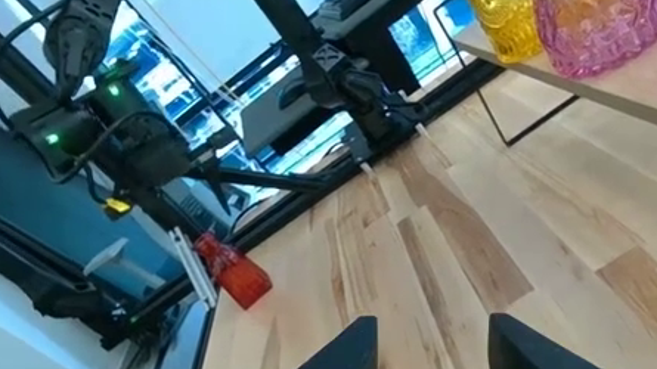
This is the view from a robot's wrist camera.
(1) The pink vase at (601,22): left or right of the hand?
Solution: Right.
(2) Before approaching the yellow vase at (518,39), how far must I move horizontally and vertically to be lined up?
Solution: Right by 3.3 inches and up by 3.2 inches.
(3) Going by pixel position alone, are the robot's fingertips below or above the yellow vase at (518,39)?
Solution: Below.
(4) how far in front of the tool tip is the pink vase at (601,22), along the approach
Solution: 7.8 inches.
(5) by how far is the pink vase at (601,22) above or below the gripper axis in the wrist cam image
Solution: Up by 3.3 inches.
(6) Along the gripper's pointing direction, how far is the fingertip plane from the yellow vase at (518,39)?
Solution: 11.3 inches.
